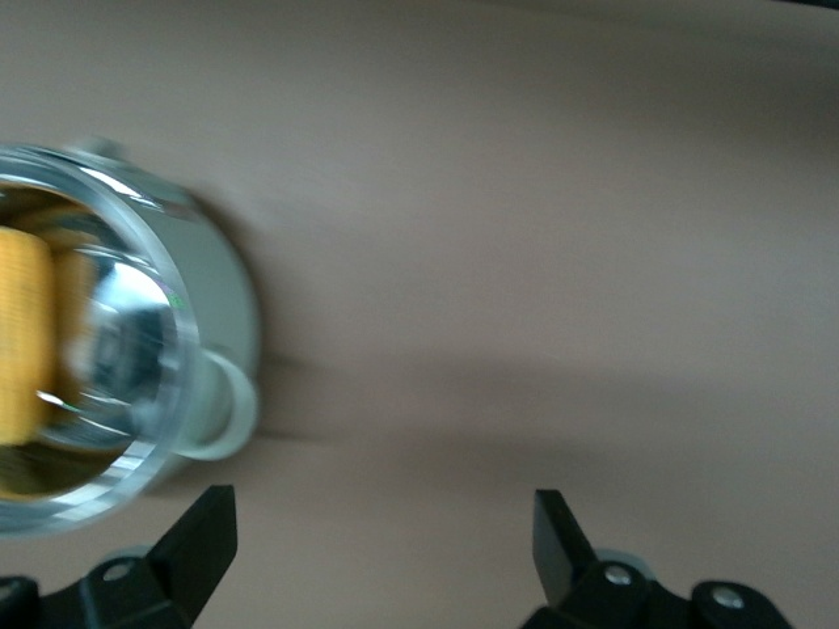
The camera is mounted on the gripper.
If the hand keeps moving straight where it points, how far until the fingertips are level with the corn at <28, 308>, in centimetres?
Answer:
16.6 centimetres
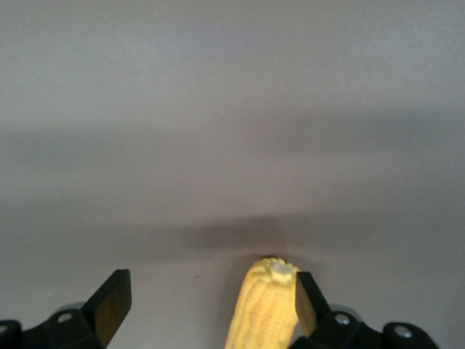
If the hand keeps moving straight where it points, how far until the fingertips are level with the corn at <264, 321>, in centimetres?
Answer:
3.9 centimetres
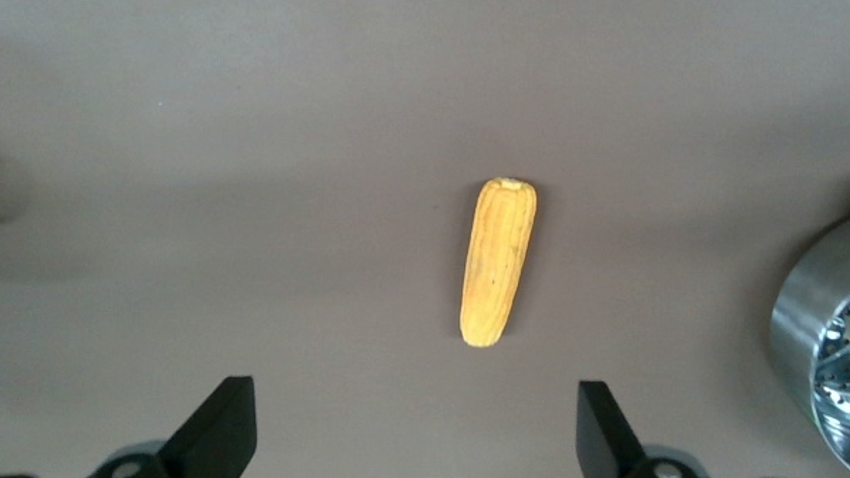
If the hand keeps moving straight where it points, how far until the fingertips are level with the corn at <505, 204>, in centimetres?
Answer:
29.2 centimetres
